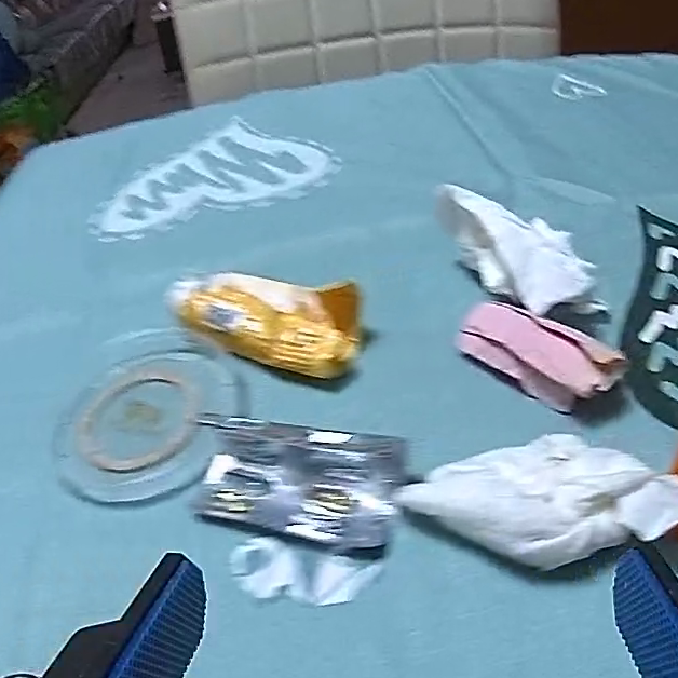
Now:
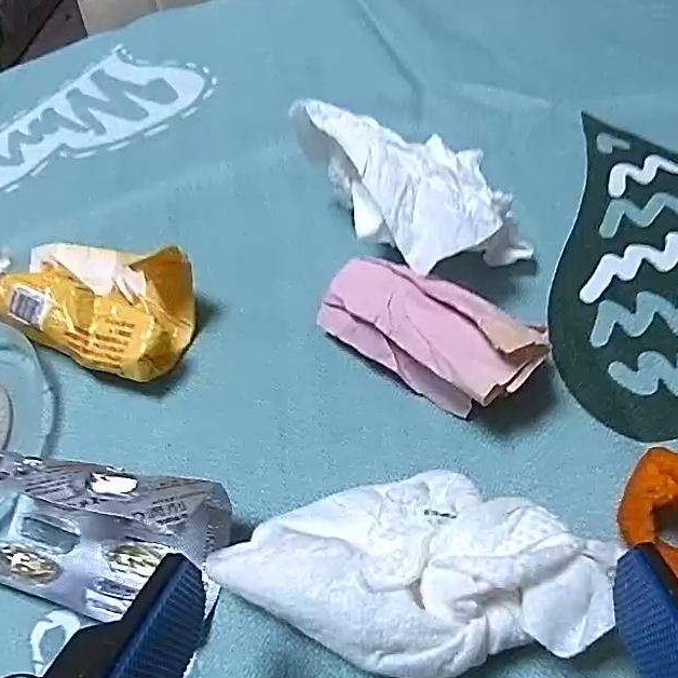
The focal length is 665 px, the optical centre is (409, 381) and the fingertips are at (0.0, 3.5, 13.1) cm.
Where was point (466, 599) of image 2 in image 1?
[584, 501]
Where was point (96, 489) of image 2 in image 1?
[311, 441]
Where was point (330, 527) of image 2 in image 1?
[484, 468]
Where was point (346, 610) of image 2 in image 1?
[507, 509]
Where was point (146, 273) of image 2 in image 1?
[323, 301]
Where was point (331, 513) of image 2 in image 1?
[483, 462]
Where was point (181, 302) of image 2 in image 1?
[350, 325]
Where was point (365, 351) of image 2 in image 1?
[494, 364]
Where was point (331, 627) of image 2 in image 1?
[494, 521]
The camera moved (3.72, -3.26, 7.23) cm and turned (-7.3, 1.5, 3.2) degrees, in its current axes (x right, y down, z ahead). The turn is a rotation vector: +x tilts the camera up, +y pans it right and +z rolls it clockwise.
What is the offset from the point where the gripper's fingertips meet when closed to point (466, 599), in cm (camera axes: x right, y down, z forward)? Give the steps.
Same point in image 1: (584, 501)
Lens distortion: small
Corrected for the turn = (584, 501) rotated by (7.3, -1.5, -3.2) degrees = (567, 405)
Parallax in y = 405 - 599 = -194 px
Pixels from centre = 405 - 381 = 24 px
Depth = (focal length × move down - pixels from centre × move ahead) / parallax = (665 × (-3.26) - 24 × 7.23) / (-194) = (-2167.9 - 173.52) / (-194) = -2341.42 / (-194) = 12.1 cm
Right of the camera = (x - centre x) × depth / focal length = (466 - 409) × 12.1 / 665 = 1.0 cm
Down from the camera = (y - centre y) × depth / focal length = (599 - 381) × 12.1 / 665 = 4.0 cm
Offset = (right, down, depth) - fingertips = (1.0, 4.0, 12.1) - (0.0, 3.5, 13.1) = (1.0, 0.5, -1.0) cm
Between the fingers? yes
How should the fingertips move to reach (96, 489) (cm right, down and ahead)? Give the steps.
Same point in image 1: (311, 441)
Lens distortion: too large to triangulate
Depth ≈ 14.4 cm
Right of the camera ≈ -7.4 cm
Down from the camera ≈ 2.6 cm
Offset = (right, down, depth) - fingertips = (-7.4, 2.6, 14.4) - (0.0, 3.5, 13.1) = (-7.4, -0.9, 1.3) cm
Between the fingers? no
